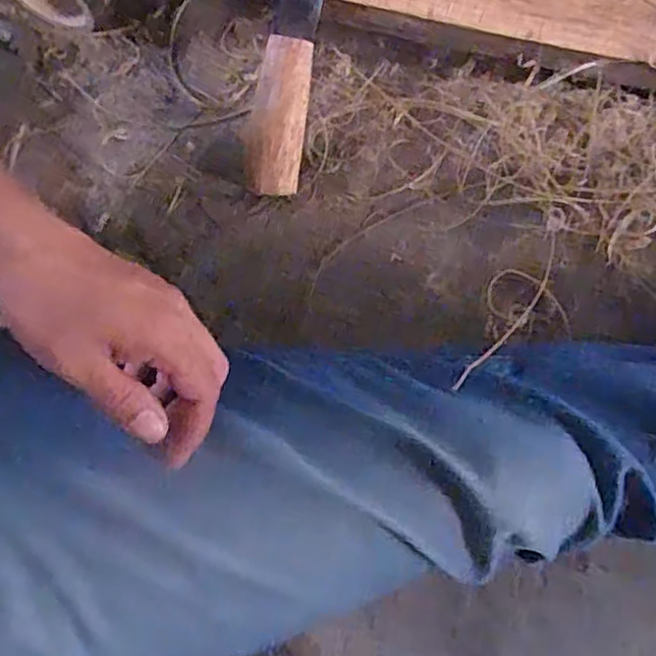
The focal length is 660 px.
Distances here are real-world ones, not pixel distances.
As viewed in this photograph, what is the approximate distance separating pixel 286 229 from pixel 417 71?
18.9 centimetres

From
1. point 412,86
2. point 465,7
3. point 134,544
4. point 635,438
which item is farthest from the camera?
point 412,86

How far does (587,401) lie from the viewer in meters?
0.415

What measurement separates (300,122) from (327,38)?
0.377ft

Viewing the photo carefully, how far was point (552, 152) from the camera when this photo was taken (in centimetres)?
54.1

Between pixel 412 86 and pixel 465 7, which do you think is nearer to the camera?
pixel 465 7

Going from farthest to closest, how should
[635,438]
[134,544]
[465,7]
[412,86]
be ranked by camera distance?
1. [412,86]
2. [465,7]
3. [635,438]
4. [134,544]

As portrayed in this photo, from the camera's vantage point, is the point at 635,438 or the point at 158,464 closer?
the point at 158,464

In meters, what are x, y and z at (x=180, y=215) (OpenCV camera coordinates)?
(-0.128, -0.102, 0.566)

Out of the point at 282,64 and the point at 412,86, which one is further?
the point at 412,86

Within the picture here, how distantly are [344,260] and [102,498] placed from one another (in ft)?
0.943

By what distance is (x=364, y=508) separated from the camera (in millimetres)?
359

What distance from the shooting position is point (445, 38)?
1.724 ft

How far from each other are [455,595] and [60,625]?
0.930ft

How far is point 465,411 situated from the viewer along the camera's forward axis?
1.293ft

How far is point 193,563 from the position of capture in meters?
0.344

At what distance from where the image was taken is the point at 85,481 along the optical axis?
0.346 m

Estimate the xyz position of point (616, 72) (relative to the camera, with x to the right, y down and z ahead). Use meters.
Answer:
(0.240, -0.215, 0.517)

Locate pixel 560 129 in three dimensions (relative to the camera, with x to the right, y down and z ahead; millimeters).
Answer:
(199, -173, 540)

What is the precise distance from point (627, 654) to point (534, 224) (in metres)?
0.320

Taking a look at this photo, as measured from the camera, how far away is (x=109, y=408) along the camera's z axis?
12.80 inches

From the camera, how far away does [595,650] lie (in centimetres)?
51.3

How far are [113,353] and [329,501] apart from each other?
0.134 metres
